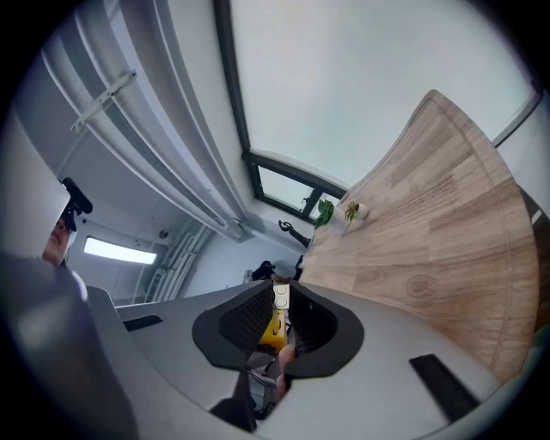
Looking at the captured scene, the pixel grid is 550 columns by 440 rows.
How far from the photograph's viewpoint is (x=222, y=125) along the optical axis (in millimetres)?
838

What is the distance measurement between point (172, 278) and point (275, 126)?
11.582 ft

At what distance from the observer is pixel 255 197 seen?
223.1 cm

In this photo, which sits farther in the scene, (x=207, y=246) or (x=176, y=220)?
(x=207, y=246)

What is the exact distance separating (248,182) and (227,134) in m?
0.872

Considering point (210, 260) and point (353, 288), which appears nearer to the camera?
point (353, 288)

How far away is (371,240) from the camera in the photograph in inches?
13.52

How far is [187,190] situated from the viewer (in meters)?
1.195

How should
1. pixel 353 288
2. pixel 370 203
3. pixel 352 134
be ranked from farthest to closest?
pixel 352 134 > pixel 370 203 > pixel 353 288

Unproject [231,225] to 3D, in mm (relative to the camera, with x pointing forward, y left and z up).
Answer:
(2310, 916, -107)

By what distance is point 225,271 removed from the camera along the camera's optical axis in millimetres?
2771

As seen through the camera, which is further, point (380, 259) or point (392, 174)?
point (392, 174)

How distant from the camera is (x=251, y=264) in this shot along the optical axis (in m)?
2.822

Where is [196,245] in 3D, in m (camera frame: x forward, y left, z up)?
(2.730, 2.007, -0.605)

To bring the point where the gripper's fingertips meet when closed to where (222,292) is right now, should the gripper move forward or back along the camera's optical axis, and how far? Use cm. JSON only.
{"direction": "back", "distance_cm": 2.8}

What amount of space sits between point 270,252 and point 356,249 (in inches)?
103.10

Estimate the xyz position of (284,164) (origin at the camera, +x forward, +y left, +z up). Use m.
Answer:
(1.266, -0.029, 0.565)

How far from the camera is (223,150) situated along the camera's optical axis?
3.296 ft

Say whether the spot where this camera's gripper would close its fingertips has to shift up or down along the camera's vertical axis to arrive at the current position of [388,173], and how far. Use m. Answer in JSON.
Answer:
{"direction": "up", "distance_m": 0.216}

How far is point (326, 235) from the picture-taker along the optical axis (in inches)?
35.08

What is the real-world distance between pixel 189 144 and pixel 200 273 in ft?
9.698

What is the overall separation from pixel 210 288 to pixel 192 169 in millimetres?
2794

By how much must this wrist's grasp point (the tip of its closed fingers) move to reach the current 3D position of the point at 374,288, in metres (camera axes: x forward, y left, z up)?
(0.136, -0.222, -0.105)

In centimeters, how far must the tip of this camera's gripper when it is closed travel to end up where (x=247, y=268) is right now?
298.6

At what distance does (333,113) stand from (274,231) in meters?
2.289

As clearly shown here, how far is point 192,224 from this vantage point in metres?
2.780

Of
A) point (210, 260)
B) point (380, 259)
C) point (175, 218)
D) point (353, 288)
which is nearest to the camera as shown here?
point (380, 259)
